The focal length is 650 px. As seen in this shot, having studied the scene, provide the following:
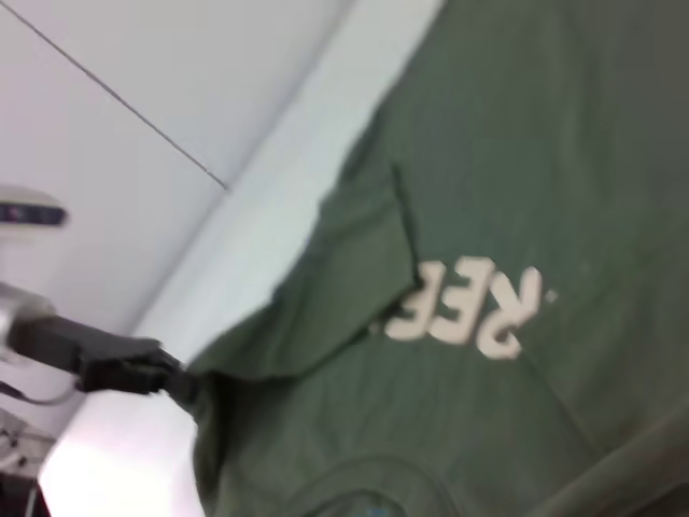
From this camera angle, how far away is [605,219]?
0.346 m

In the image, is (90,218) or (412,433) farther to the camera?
(90,218)

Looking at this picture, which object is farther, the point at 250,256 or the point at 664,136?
the point at 250,256

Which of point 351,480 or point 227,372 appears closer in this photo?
point 351,480

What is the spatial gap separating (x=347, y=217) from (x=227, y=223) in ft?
1.067

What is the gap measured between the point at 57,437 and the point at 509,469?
73.5 cm

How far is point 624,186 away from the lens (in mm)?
350

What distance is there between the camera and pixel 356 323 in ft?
1.518

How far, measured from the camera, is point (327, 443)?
1.335 ft

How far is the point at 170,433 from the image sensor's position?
1.985ft

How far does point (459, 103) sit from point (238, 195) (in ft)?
1.358

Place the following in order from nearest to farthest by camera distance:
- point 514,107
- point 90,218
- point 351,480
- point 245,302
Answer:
point 351,480 < point 514,107 < point 245,302 < point 90,218

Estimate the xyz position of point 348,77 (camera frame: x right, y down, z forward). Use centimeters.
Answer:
(-0.3, -23.3, 82.7)

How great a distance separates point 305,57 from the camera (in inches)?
39.02

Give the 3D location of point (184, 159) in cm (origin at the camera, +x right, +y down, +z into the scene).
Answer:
(-23.0, -14.0, 90.7)

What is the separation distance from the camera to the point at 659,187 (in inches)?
13.07

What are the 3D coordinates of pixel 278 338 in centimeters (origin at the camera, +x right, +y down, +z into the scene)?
(-5.8, 6.2, 52.3)

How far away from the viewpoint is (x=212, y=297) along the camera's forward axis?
2.392 ft

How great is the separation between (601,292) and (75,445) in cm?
67.1

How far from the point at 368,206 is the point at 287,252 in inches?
5.06

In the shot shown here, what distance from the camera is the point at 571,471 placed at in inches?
10.89

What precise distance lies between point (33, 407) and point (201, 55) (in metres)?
0.517

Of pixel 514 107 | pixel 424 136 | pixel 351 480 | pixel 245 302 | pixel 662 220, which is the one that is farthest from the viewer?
pixel 245 302
